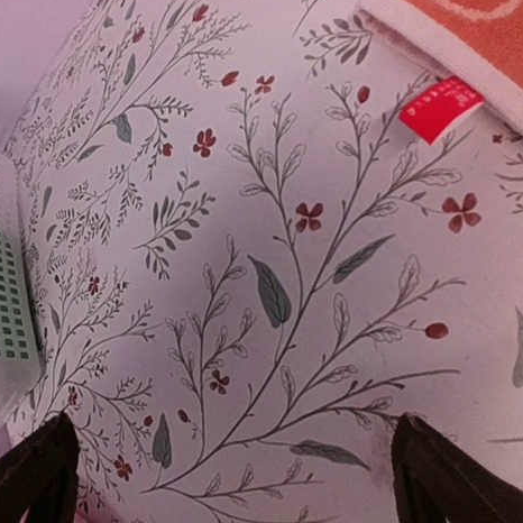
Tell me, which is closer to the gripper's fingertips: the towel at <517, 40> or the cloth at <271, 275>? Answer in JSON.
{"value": "cloth"}
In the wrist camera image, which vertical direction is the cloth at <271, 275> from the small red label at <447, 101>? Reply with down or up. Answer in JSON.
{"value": "down"}
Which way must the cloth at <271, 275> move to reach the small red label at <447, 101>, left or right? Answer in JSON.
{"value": "right"}
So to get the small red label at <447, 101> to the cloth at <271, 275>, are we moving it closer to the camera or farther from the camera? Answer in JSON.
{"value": "farther"}
